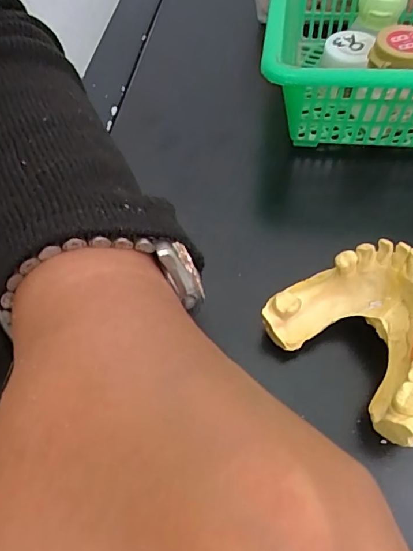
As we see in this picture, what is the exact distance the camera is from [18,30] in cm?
19.2

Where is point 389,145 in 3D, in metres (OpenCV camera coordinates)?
(0.103, -0.073, 0.243)

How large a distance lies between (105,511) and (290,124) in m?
0.211

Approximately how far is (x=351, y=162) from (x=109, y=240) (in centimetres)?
18.0

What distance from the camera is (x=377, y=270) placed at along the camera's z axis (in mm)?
172

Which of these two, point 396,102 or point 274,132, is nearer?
point 396,102

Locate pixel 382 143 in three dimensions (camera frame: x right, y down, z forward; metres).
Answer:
(0.098, -0.073, 0.241)

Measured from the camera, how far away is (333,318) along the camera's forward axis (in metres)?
0.181

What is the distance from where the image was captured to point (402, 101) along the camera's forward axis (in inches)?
8.18

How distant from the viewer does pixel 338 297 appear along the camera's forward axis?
18.2 cm

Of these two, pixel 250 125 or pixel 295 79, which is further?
pixel 250 125

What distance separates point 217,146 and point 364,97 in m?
0.086

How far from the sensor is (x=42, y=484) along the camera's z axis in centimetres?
7.3

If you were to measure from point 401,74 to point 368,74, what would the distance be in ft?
0.052

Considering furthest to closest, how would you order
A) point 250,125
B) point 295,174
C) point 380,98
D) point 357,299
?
point 295,174
point 250,125
point 380,98
point 357,299

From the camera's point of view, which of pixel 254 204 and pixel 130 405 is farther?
pixel 254 204

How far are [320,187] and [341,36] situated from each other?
3.31 inches

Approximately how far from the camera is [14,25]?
0.642ft

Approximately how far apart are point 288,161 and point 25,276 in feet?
0.608

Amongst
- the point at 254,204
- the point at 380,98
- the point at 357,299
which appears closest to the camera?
the point at 357,299

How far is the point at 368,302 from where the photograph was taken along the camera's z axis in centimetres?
17.8

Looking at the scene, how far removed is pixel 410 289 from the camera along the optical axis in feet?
0.548

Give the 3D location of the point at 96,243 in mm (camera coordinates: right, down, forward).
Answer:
(-30, -9, 118)
